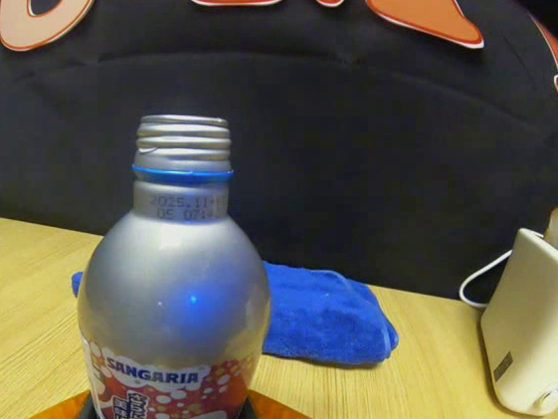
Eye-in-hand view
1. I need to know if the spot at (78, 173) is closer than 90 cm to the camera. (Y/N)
Y
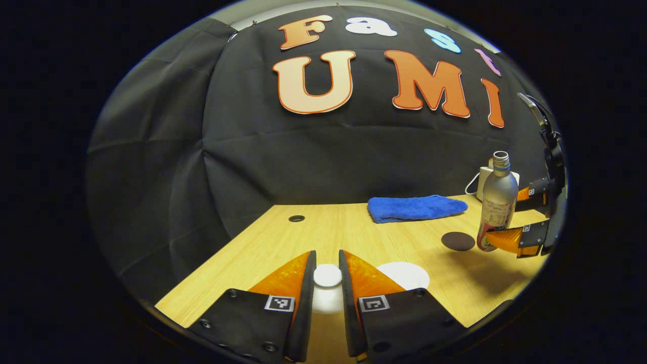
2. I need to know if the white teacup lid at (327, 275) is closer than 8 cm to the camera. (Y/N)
N
